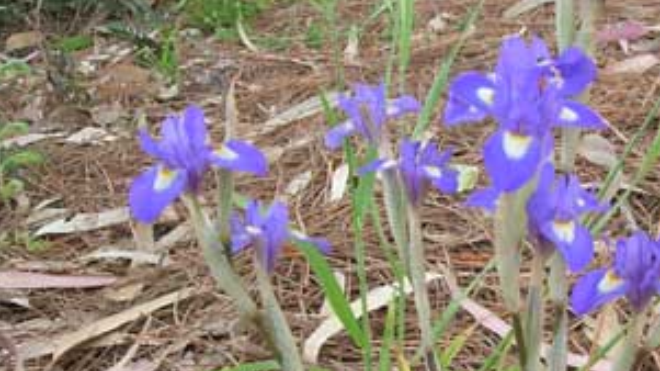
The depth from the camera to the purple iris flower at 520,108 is 14 inches.
